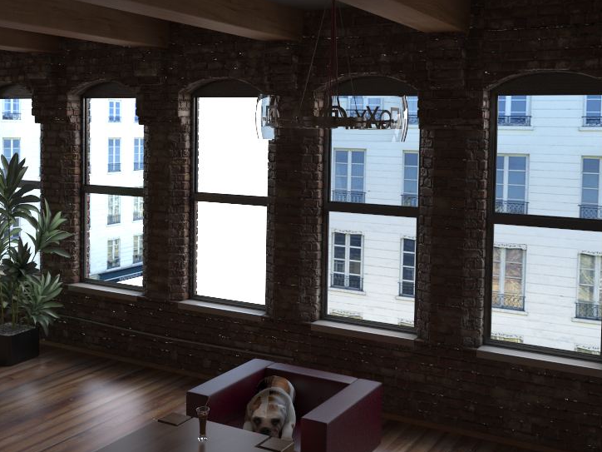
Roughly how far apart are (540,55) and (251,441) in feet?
10.9

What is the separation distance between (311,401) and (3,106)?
17.6 feet

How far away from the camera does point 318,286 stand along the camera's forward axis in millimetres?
6567

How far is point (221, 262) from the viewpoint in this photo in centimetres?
714

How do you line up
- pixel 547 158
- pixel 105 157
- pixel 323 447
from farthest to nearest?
pixel 105 157 → pixel 547 158 → pixel 323 447

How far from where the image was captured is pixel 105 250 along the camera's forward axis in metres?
7.88

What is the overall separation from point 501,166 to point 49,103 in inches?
188

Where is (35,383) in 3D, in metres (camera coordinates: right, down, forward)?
(-2.44, 1.43, 6.98)

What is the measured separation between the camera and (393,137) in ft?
11.9

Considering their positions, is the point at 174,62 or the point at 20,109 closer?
the point at 174,62

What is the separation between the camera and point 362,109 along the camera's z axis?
348cm

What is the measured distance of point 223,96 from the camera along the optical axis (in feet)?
22.8

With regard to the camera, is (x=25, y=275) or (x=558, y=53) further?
(x=25, y=275)

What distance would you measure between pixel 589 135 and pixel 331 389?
2.65 metres

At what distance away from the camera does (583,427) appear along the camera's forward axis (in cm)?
547

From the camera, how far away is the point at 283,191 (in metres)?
6.52

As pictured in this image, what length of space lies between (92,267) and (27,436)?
2.47 metres

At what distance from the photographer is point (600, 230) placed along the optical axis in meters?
5.41

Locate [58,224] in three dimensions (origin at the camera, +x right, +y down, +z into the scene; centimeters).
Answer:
(-243, -2, 747)

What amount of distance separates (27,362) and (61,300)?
75cm

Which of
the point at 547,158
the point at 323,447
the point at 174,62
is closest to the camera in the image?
the point at 323,447

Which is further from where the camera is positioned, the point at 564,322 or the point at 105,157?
the point at 105,157

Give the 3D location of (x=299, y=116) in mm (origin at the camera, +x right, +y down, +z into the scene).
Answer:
(-6, -522, 3500)
